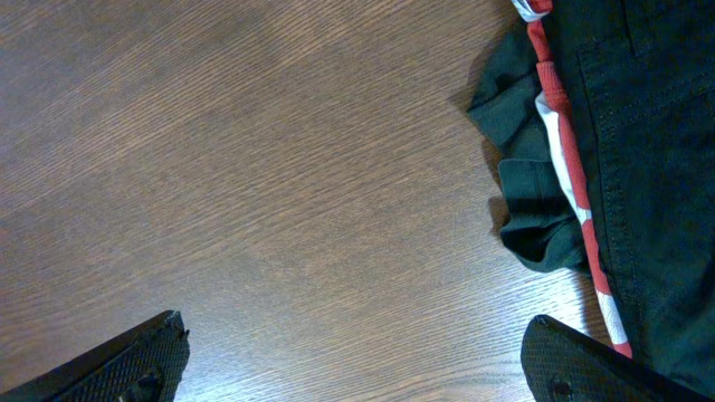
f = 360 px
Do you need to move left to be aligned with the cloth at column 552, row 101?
no
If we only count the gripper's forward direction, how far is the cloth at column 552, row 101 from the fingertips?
6.0 inches
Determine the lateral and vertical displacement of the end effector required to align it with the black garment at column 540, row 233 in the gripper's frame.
right 4.8 inches, then down 1.9 inches
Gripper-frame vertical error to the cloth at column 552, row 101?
up 1.4 inches
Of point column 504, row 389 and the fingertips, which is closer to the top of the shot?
the fingertips
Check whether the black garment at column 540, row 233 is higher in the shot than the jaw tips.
yes
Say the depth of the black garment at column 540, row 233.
9.4 inches
